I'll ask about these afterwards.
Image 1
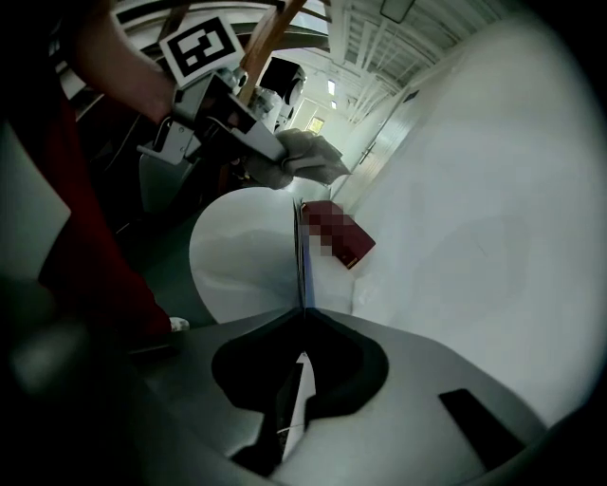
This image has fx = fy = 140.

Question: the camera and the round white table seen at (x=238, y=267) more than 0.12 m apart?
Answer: yes

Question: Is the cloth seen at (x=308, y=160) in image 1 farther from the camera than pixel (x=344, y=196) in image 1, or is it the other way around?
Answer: pixel (x=344, y=196) in image 1

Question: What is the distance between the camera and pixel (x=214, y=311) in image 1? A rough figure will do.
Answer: approx. 0.17 m

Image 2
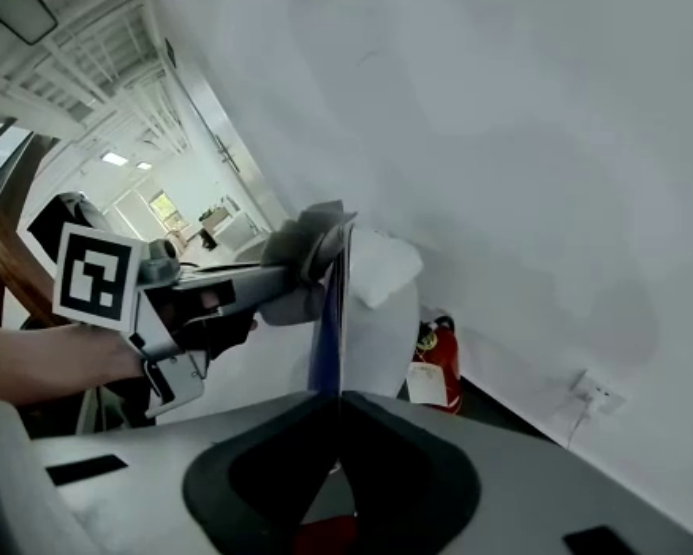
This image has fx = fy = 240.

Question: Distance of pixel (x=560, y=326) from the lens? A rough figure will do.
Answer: approx. 0.28 m

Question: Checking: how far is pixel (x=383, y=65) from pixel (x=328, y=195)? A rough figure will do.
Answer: approx. 0.43 m

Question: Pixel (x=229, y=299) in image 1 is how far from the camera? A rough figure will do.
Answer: approx. 0.20 m

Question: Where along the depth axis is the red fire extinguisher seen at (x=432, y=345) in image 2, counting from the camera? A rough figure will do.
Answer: approx. 0.47 m

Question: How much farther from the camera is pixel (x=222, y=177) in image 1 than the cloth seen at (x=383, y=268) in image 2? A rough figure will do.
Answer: 0.94 m

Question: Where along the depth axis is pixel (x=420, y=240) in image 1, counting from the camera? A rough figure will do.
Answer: approx. 0.39 m

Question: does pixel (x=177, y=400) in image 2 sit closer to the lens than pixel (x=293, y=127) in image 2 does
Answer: yes

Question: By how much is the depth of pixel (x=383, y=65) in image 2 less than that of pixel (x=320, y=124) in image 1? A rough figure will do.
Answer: 4.19 m

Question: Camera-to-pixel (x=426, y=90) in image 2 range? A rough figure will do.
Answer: approx. 0.23 m

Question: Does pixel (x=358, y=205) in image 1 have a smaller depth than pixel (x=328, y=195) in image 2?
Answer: no

